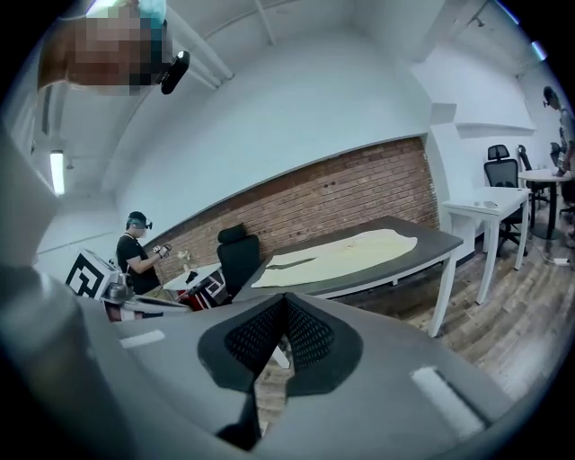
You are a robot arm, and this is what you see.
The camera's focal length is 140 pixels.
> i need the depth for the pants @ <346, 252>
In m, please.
roughly 0.76 meters
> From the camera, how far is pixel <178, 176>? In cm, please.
roughly 138 centimeters
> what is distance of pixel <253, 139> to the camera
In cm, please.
roughly 112 centimeters
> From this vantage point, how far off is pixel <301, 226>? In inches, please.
roughly 52 inches
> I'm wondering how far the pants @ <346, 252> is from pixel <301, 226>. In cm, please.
roughly 62 centimeters
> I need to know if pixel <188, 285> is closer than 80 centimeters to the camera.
no
